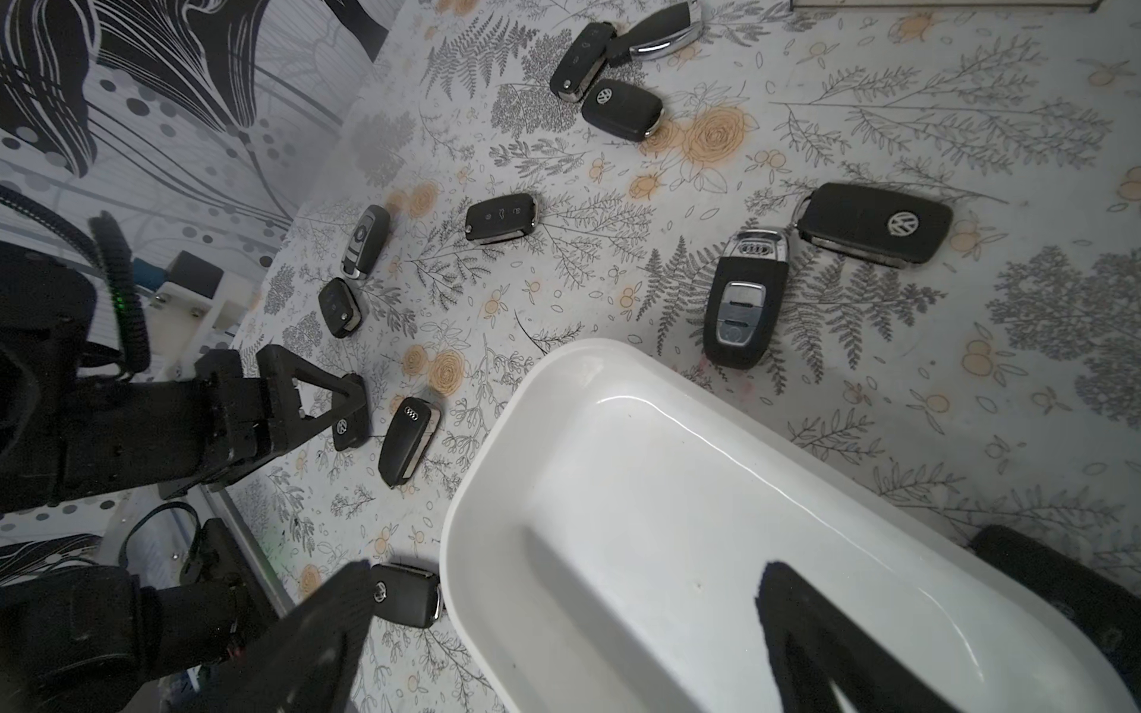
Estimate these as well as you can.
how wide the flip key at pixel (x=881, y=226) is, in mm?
36

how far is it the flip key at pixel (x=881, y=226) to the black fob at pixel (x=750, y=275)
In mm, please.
65

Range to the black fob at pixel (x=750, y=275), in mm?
232

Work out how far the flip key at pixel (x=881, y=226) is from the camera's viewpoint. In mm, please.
208

